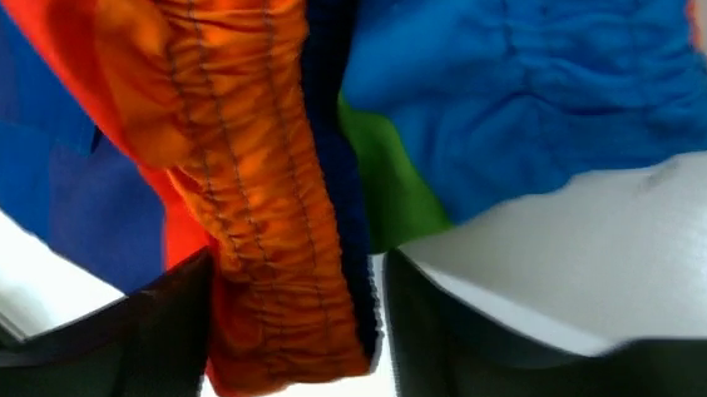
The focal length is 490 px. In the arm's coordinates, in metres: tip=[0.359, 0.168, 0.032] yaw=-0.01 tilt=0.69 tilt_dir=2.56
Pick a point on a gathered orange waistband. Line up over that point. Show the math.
Gathered orange waistband: pixel (266, 208)
Where the gripper would land: (301, 254)
Gap right in the picture ≈ 0.007 m (measured parallel to the ground, though from here the point appears left of the landing spot)
Gap up in the picture ≈ 0.030 m
Picture right, in the arm's axes = (cos(yaw), sin(yaw)) = (cos(-0.01), sin(-0.01)) = (1.000, -0.010)
Picture up, in the arm's axes = (-sin(yaw), cos(yaw)) = (0.010, 1.000)
Move = gap right × picture right + gap up × picture up = 0.007 × (1.000, -0.010) + 0.030 × (0.010, 1.000) = (0.007, 0.030) m
Target = tip + move = (0.359, 0.168) + (0.007, 0.030) = (0.366, 0.198) m
Length of the move = √(0.007² + 0.030²) = 0.031 m
Lined up to begin with (within 0.02 m)? 0.031 ≥ 0.02, so no
